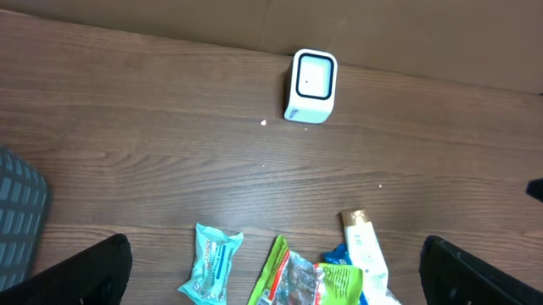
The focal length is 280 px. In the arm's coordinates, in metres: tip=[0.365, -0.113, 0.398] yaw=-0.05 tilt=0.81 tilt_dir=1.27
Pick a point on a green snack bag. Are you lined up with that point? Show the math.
Green snack bag: pixel (297, 282)
Going straight down, the gripper lands at: (212, 246)
Gap right in the image ≈ 0.139 m
Gap up in the image ≈ -0.055 m
Image right, in the arm's axes = (cos(yaw), sin(yaw)) = (cos(-0.05), sin(-0.05)) = (0.999, -0.050)
Image up, in the arm's axes = (-sin(yaw), cos(yaw)) = (0.050, 0.999)
Move = gap right · image right + gap up · image up = 0.139 · (0.999, -0.050) + (-0.055) · (0.050, 0.999) = (0.136, -0.062) m
Target = tip + move = (0.365, -0.113) + (0.136, -0.062) = (0.501, -0.175) m
Length of the move = √(0.136² + (-0.062)²) = 0.149 m
Lined up (within 0.02 m)? 0.149 ≥ 0.02, so no
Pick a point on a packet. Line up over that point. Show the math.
Packet: pixel (204, 288)
Going straight down, the gripper lands at: (212, 246)
Gap right in the image ≈ -0.006 m
Gap up in the image ≈ -0.060 m
Image right, in the arm's axes = (cos(yaw), sin(yaw)) = (cos(-0.05), sin(-0.05)) = (0.999, -0.050)
Image up, in the arm's axes = (-sin(yaw), cos(yaw)) = (0.050, 0.999)
Move = gap right · image right + gap up · image up = -0.006 · (0.999, -0.050) + (-0.060) · (0.050, 0.999) = (-0.009, -0.060) m
Target = tip + move = (0.365, -0.113) + (-0.009, -0.060) = (0.356, -0.173) m
Length of the move = √((-0.009)² + (-0.060)²) = 0.061 m
Lined up before moving (within 0.02 m)? 0.061 ≥ 0.02, so no
